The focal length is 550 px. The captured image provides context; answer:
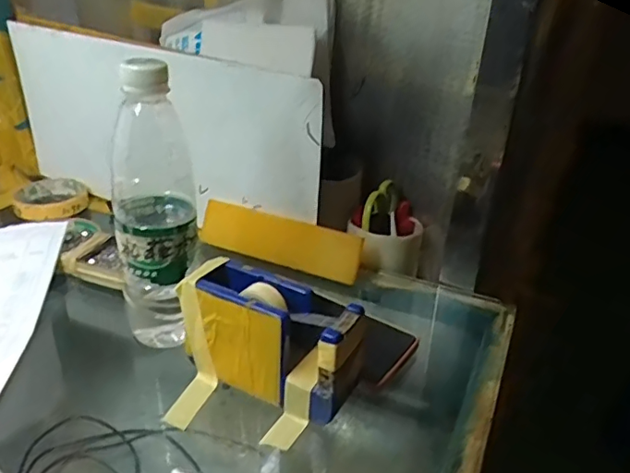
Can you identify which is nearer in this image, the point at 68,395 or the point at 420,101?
the point at 420,101

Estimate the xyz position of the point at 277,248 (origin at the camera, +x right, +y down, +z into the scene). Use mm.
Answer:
(-40, 13, 591)

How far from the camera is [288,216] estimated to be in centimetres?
60.2

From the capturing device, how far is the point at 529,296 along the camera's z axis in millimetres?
1027

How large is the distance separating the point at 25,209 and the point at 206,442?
1.177 feet

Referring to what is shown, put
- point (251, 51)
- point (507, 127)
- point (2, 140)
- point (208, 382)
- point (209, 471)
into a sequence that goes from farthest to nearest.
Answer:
point (2, 140)
point (251, 51)
point (209, 471)
point (507, 127)
point (208, 382)

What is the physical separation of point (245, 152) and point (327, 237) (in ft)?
0.421

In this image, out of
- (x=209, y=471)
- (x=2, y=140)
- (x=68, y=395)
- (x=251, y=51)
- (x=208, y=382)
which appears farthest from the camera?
(x=68, y=395)

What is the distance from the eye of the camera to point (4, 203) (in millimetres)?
741

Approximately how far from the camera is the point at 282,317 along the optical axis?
0.374 meters

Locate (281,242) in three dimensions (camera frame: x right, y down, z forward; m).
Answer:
(-0.036, 0.006, 0.589)

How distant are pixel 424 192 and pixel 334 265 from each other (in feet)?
0.460

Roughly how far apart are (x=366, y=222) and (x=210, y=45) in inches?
10.90

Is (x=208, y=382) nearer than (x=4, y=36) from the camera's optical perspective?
Yes

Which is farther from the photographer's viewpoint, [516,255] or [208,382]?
[516,255]

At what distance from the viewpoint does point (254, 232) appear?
1.964 ft

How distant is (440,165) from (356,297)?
0.167 meters

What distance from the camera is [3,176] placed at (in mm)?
740

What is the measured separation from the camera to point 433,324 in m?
0.572

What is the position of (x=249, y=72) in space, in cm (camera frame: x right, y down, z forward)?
(-6.4, -16.2, 54.5)

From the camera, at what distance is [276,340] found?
0.382m

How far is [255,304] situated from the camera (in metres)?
0.383

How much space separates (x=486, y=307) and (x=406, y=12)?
1.018 ft
